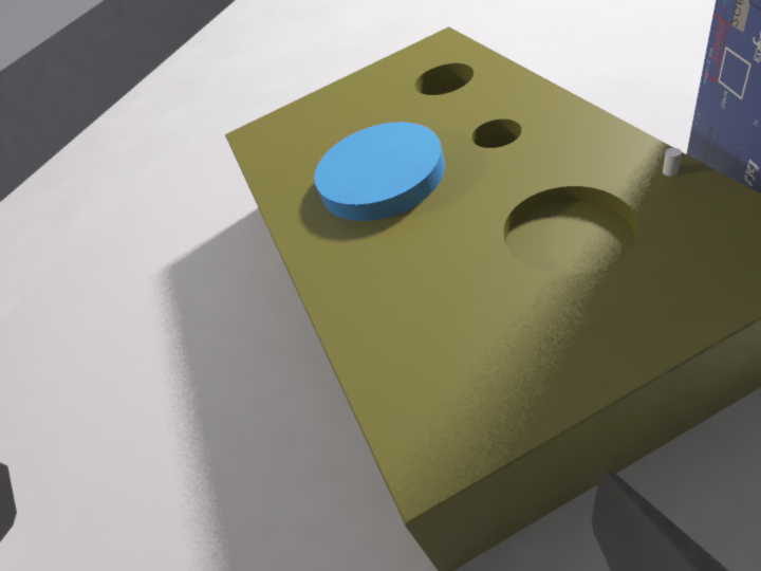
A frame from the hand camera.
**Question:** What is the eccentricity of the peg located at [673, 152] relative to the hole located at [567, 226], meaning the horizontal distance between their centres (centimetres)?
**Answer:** about 3.7 cm

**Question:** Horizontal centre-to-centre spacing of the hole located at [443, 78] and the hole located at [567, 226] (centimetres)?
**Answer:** about 11.2 cm

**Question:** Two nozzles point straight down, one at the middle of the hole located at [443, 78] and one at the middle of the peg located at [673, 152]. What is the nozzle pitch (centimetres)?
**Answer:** about 11.2 cm

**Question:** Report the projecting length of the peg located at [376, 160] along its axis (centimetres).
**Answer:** about 0.8 cm

